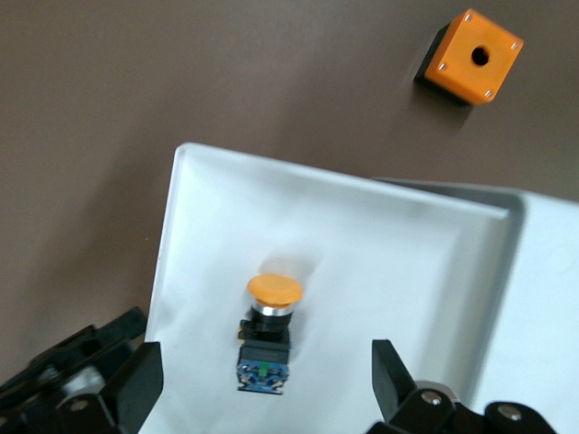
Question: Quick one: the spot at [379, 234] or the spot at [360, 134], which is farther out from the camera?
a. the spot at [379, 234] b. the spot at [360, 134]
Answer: b. the spot at [360, 134]

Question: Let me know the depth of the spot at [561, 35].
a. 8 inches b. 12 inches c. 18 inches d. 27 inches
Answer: c. 18 inches

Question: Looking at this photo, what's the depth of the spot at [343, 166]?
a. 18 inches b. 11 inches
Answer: a. 18 inches

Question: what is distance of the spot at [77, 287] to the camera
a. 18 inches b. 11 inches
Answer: a. 18 inches

